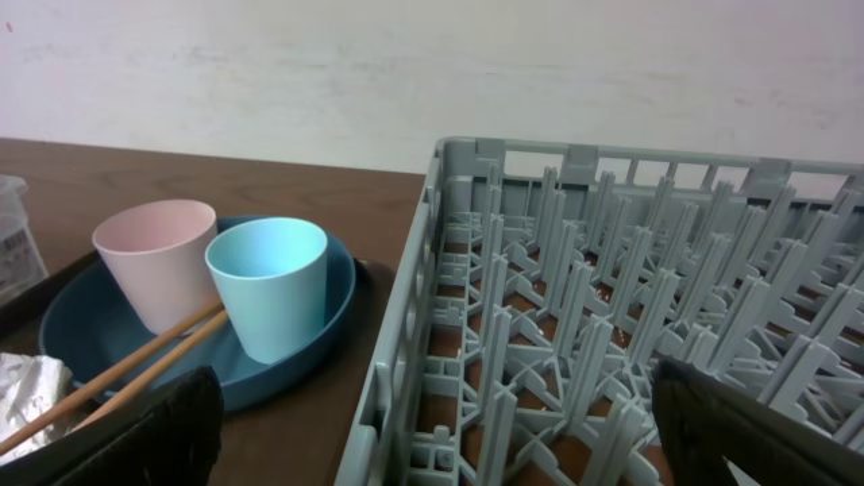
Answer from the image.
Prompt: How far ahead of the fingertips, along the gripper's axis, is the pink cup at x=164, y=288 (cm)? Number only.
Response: 18.1

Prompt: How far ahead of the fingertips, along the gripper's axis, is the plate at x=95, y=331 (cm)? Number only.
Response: 17.8

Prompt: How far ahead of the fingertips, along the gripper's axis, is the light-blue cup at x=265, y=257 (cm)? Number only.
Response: 20.8

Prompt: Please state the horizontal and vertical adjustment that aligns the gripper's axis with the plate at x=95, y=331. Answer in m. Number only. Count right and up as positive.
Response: [-0.236, -0.114]

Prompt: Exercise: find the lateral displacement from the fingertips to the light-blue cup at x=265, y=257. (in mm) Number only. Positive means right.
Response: -118

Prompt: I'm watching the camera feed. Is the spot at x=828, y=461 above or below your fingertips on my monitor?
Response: below

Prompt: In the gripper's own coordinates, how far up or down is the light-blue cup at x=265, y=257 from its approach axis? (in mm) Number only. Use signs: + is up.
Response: -70

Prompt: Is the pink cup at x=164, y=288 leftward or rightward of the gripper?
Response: left

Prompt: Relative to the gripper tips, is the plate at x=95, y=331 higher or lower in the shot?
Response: higher

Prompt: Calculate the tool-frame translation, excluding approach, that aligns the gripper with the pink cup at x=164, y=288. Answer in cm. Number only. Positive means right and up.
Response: [-17.9, -8.0]

